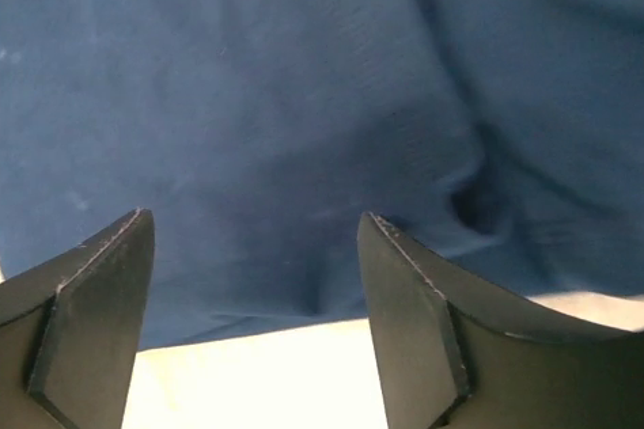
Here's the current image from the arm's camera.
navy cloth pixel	<237, 40>
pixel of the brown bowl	Can't see any brown bowl.
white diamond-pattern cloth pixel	No white diamond-pattern cloth in this image.
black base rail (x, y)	Not in frame.
